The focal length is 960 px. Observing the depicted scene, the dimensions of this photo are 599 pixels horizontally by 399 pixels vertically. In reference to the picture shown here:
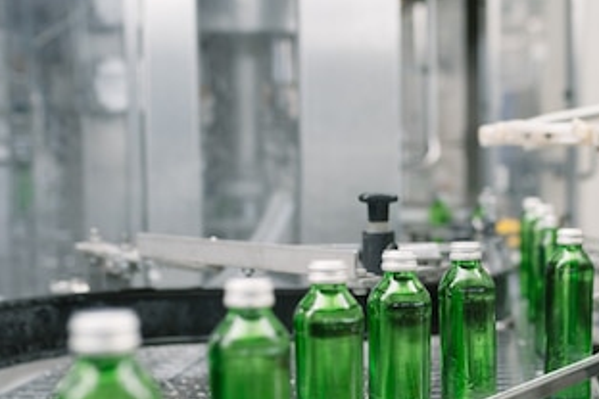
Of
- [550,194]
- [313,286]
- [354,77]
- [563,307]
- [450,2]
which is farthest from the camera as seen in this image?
[450,2]

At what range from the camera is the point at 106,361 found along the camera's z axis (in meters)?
0.67

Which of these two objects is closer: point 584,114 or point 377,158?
point 584,114

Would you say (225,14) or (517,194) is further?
(517,194)

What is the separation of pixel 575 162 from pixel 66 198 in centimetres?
235

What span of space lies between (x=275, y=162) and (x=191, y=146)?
260 mm

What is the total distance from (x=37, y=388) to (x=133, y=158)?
1452mm

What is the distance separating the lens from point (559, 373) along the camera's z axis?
1.26m

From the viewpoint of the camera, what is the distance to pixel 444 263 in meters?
1.66

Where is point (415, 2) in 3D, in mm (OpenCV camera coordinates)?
(752, -1265, 6270)

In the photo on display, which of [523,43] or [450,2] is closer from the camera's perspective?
[523,43]

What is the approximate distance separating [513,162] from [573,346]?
3.88m

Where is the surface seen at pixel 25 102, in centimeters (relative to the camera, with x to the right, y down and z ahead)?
(-97, -34, 363)

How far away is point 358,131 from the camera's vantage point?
2.96 metres

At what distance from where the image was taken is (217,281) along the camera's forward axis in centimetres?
275

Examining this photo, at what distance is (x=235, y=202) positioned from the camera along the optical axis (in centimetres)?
307

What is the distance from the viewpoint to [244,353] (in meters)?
0.82

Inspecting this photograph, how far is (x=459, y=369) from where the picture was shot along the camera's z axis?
124 centimetres

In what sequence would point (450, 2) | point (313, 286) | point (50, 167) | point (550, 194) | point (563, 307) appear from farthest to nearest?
point (450, 2) → point (550, 194) → point (50, 167) → point (563, 307) → point (313, 286)

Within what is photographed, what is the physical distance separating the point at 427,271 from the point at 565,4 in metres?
3.50

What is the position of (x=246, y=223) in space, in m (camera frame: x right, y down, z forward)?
(-0.16, 0.08, 3.07)

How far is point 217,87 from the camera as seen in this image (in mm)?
3044

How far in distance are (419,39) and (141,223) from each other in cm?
307
